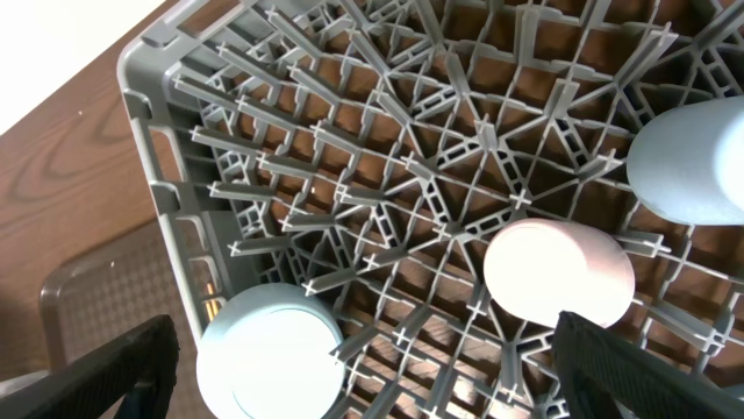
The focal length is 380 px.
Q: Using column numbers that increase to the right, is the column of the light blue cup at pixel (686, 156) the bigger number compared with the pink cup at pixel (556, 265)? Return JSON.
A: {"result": "yes"}
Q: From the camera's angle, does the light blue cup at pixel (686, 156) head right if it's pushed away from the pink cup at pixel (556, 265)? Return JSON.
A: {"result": "yes"}
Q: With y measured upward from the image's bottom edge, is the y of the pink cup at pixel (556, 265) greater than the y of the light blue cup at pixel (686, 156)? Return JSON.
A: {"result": "no"}
